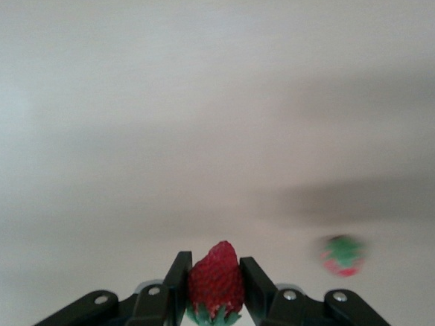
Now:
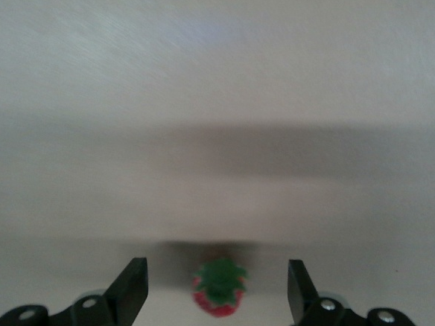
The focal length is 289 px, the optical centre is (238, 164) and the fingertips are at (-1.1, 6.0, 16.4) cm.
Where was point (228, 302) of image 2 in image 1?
[351, 265]
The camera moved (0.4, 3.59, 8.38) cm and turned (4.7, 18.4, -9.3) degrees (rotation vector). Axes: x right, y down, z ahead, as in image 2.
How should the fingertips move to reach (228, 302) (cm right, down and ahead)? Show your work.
Match in image 1: (351, 265)
Lens distortion: small
With the camera's turn undone = (351, 265) rotated by (-4.7, -18.4, 9.3) degrees = (236, 295)
Disparity in x = 236 - 228 = 8 px, too small to triangulate
Depth: about 16.1 cm
Right of the camera = (x - centre x) * depth / focal length = (228 - 238) * 16.1 / 289 = -0.6 cm
Down from the camera = (y - centre y) * depth / focal length = (302 - 164) * 16.1 / 289 = 7.7 cm
From the fingertips = (right, down, depth) - fingertips = (-0.6, 7.7, 16.1) - (-1.1, 6.0, 16.4) = (0.5, 1.7, -0.3) cm
Is that point where the fingertips would close? maybe
